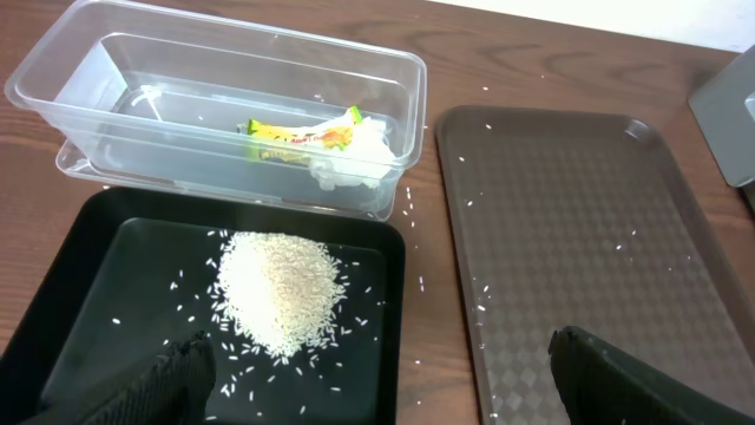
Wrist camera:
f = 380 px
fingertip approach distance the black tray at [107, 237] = 0.221 m.
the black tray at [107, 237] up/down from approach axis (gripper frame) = Down 0.095 m.
